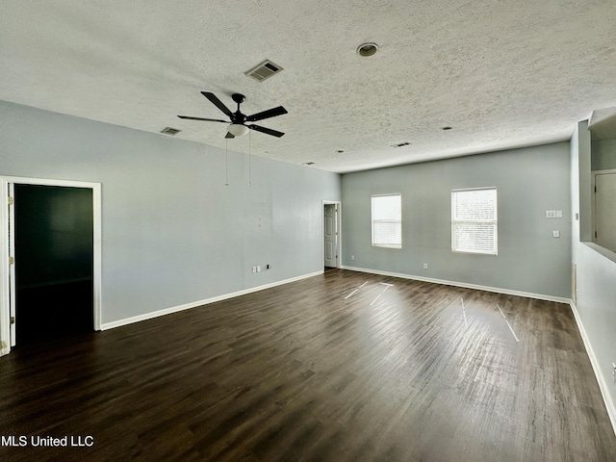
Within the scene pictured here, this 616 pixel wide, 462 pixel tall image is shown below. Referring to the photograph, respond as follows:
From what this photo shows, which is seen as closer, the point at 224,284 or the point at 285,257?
the point at 224,284

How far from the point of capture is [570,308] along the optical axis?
14.3ft

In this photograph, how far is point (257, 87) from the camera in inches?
105

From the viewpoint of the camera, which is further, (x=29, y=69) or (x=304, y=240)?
(x=304, y=240)

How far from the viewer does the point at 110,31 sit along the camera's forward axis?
1879 mm

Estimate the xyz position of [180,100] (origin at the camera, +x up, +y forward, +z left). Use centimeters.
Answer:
(150, 299, 146)

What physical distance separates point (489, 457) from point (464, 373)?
101 centimetres

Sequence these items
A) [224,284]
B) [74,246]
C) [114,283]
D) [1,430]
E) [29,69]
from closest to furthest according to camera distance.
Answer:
1. [1,430]
2. [29,69]
3. [114,283]
4. [224,284]
5. [74,246]

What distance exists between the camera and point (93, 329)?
3639mm

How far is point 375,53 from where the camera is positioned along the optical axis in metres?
2.13

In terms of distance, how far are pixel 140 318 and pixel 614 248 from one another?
23.7 ft

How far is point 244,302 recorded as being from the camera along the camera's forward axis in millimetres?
4852

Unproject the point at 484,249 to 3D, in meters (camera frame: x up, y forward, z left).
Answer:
(-0.40, 5.50, -3.73)

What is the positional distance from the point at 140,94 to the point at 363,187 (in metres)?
5.74

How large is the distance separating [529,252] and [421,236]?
6.72ft

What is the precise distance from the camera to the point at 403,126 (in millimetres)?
3863

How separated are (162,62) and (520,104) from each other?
3.88 metres

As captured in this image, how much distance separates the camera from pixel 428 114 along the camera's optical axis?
11.1 feet

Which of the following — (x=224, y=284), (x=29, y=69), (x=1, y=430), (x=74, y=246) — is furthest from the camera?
(x=74, y=246)

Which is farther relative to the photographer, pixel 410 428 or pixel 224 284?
pixel 224 284

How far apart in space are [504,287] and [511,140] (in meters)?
2.84

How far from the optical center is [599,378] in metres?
2.43

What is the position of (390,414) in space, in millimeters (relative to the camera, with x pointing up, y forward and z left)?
(-1435, 2041, -644)
